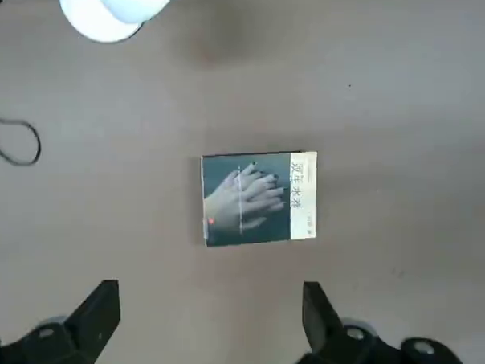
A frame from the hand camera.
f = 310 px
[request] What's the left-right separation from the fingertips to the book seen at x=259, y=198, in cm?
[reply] Right by 5.6cm.
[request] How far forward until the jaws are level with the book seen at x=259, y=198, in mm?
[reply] 410mm.
